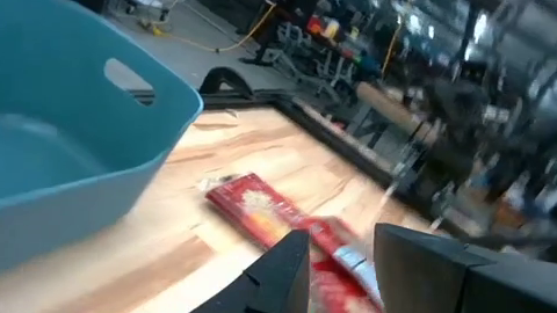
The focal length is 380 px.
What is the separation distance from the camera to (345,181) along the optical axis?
0.714m

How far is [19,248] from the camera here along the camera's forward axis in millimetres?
231

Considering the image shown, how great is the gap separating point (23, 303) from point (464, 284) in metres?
0.257

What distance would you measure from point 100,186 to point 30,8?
0.190m

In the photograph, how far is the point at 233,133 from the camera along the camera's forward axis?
2.156ft

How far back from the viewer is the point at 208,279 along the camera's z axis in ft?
1.045

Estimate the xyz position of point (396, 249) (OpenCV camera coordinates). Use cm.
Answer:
(2.6, 2.0, 7.9)

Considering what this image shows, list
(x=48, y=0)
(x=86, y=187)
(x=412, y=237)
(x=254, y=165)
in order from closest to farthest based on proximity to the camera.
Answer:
(x=412, y=237)
(x=86, y=187)
(x=48, y=0)
(x=254, y=165)

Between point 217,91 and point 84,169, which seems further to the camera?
point 217,91

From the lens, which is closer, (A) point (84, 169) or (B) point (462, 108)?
(A) point (84, 169)

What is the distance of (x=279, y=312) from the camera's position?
6.4cm

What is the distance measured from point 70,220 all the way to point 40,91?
0.558ft

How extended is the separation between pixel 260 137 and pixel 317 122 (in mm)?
221

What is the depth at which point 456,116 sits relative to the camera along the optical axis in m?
0.574

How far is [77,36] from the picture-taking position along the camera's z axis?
14.01 inches

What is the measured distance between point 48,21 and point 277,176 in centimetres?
35.0

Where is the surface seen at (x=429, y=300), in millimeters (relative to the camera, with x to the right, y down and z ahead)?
(25, 24, 59)

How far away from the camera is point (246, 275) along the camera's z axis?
0.074 m

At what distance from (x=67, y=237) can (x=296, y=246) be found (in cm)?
23.5

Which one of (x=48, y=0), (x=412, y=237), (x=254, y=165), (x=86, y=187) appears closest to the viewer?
(x=412, y=237)

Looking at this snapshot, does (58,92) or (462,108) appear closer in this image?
(58,92)

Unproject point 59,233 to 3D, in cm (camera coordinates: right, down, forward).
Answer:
(-14.4, 5.1, 25.5)

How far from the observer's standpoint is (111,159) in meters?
0.363
